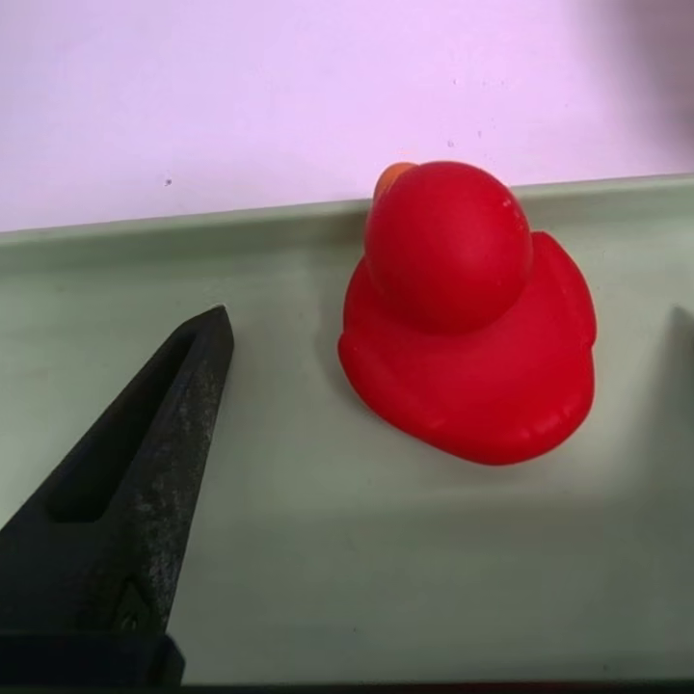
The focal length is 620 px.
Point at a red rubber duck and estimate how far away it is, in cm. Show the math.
Location: (467, 329)
Edge pixels: (441, 448), (512, 195)
Apparent span = sqrt((512 - 441)^2 + (448 - 195)^2) = 263 px
Physical span ≈ 4.5 cm
Depth = focal length * physical span / apparent span = 620 * 4.5 / 263 = 10.6 cm
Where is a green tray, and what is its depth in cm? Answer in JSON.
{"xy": [394, 562], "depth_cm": 11.8}
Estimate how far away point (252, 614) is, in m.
0.116
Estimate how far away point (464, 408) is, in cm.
10.7
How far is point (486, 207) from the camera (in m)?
0.095
